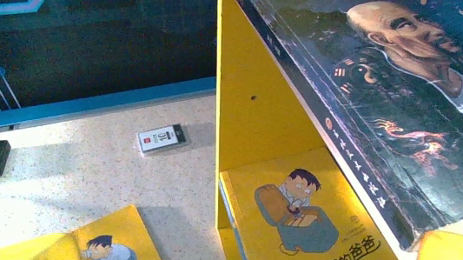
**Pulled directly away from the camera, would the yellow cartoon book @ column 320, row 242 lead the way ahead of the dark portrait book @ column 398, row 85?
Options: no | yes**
yes

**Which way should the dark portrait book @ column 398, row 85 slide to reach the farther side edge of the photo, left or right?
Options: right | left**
left

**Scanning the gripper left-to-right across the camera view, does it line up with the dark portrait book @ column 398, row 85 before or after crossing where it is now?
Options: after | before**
after

